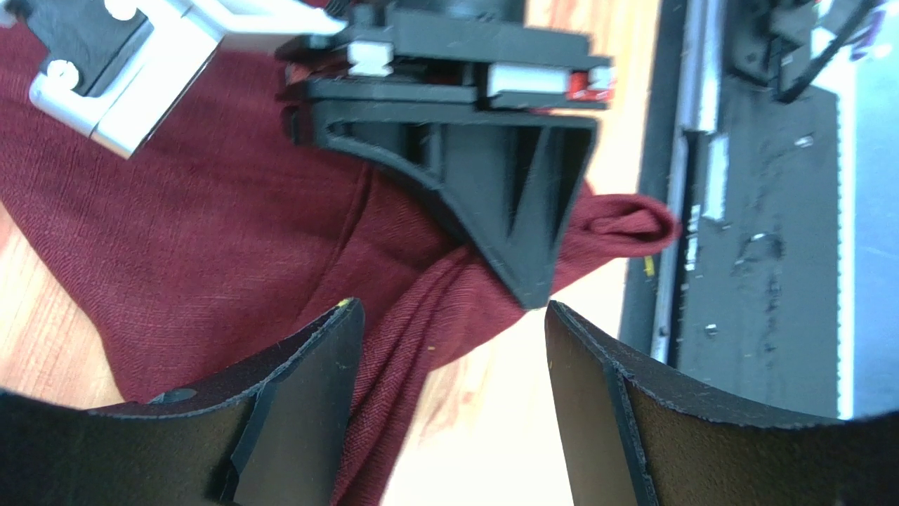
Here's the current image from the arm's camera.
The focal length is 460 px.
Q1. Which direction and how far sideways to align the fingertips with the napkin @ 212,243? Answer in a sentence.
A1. The TCP must translate sideways to align with the napkin @ 212,243, by 3.9 inches to the left.

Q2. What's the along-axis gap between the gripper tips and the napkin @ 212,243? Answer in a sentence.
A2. The napkin @ 212,243 lies ahead of the gripper tips, along the gripper axis, by 1.6 inches.

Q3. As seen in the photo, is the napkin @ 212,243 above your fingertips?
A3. Yes.

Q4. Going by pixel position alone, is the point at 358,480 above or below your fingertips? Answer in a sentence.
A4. In the photo, the point at 358,480 is below the fingertips.

